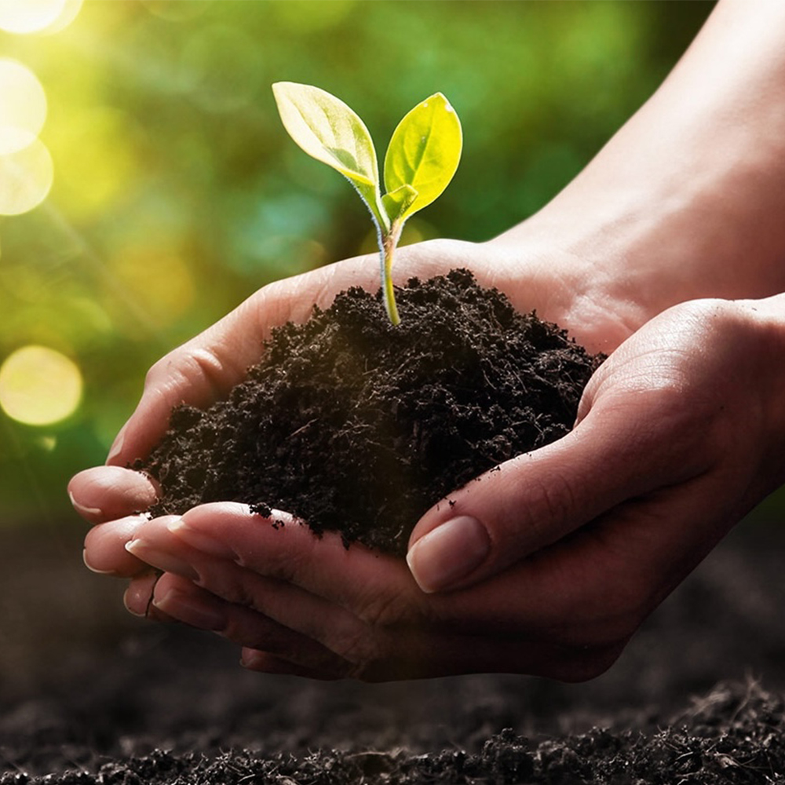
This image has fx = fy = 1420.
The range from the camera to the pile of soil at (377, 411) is thirty-five centimetres.
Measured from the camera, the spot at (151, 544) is thirty-three centimetres away.
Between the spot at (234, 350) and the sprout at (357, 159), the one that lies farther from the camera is the spot at (234, 350).
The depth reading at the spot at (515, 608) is thirty-three centimetres.
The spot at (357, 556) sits thirty-three centimetres from the camera.
